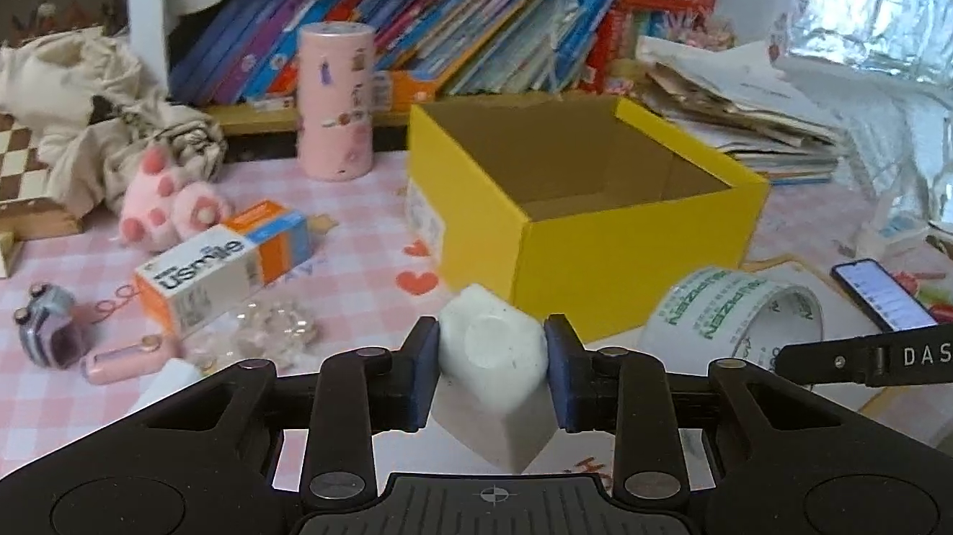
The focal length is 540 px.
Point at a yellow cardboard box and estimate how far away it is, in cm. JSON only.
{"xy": [604, 220], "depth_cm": 33.5}
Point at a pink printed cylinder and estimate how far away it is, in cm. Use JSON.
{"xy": [337, 101], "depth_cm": 53.4}
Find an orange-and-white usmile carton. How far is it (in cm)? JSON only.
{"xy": [222, 271], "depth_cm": 35.8}
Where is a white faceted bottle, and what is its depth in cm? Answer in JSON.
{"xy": [492, 361], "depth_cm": 13.3}
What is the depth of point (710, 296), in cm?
19.3
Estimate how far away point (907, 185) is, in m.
1.295
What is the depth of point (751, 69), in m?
0.843
